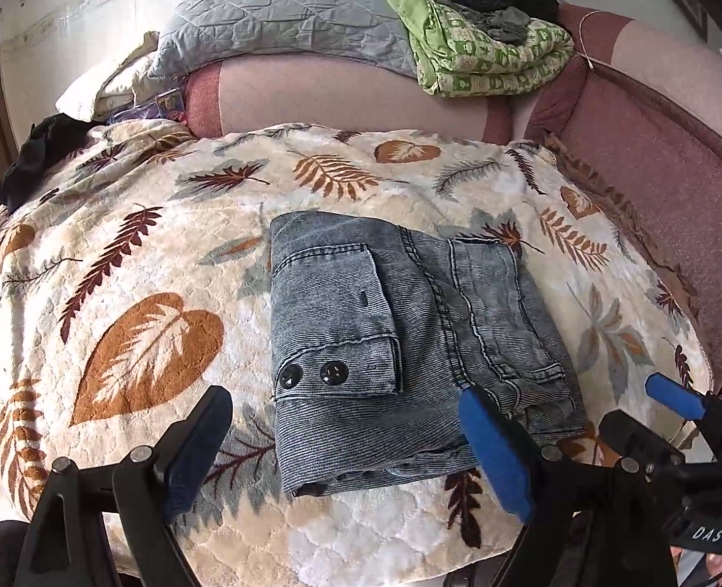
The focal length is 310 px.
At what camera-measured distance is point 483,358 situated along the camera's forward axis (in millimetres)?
197

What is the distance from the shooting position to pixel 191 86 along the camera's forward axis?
0.51 metres

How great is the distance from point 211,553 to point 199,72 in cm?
81.3

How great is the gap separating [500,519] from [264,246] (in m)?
0.33

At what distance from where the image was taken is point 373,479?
16.7 cm

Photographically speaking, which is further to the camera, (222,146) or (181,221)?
(222,146)

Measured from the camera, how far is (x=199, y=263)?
0.28 meters

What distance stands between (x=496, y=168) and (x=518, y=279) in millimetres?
343

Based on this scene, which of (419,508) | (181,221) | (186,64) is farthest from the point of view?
(186,64)

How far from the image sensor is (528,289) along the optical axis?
0.901ft

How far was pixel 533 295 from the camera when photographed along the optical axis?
0.884 feet

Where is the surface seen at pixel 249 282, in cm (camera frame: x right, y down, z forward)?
(-10.2, -1.1, 27.6)

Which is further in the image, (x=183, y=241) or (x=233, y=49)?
(x=233, y=49)

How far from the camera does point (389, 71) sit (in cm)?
55.7

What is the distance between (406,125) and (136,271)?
621 millimetres

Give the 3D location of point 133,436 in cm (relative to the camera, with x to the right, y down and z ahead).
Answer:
(-15.7, 9.8, 15.7)

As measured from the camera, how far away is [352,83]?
0.56 m

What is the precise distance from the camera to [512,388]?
0.534 feet

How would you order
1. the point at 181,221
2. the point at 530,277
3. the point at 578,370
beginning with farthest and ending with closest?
1. the point at 181,221
2. the point at 530,277
3. the point at 578,370

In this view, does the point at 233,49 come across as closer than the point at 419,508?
No

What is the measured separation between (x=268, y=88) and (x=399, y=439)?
68.4 cm

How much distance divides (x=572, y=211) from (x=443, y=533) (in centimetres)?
55.9

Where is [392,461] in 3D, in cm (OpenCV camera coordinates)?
(1.6, 7.7, 12.9)
